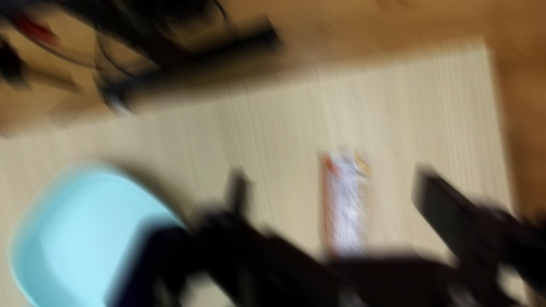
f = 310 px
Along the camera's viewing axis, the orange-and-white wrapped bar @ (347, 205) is 344 millimetres out.
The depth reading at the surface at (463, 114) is 361 millimetres.
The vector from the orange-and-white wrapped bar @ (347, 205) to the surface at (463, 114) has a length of 173 millimetres.
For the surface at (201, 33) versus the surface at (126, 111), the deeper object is the surface at (201, 33).
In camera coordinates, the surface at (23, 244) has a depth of 357 millimetres.
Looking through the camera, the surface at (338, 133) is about 367 millimetres away.
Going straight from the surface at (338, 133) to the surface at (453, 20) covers 960 millimetres.
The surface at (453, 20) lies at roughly 1052 millimetres from the camera.
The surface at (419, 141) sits 365 millimetres from the camera.
